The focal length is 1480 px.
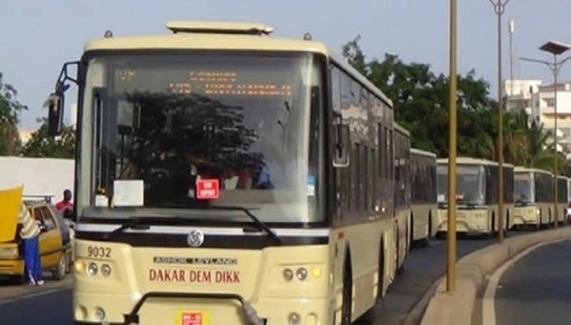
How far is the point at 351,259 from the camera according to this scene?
1555 cm

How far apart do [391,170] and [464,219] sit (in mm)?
32081

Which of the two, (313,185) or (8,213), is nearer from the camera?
(313,185)

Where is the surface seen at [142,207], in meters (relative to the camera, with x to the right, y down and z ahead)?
(-1.27, 0.40, 13.12)

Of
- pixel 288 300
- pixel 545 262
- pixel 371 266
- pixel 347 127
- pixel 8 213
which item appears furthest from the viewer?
pixel 545 262

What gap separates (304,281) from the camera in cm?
1291

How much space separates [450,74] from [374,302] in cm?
560

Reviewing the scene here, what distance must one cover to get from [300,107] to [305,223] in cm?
105

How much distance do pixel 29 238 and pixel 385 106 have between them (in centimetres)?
873

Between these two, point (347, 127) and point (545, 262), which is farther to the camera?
point (545, 262)

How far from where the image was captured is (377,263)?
19.1 meters

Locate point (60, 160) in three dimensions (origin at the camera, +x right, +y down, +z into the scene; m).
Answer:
(-7.60, -0.07, 50.03)

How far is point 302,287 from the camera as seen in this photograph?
12891 mm

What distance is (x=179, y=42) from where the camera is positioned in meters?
13.3

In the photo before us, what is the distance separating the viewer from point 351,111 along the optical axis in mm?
15766

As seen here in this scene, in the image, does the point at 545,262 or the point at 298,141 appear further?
the point at 545,262

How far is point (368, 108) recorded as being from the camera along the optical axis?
18.1m

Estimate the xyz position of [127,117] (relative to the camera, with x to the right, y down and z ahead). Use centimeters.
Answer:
(-143, -40, 1340)

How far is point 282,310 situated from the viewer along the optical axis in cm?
1284

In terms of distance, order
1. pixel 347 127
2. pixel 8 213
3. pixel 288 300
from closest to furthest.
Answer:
1. pixel 288 300
2. pixel 347 127
3. pixel 8 213

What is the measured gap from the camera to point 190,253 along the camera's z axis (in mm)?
12914

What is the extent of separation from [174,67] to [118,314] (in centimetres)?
228

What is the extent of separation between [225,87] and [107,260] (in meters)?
1.88
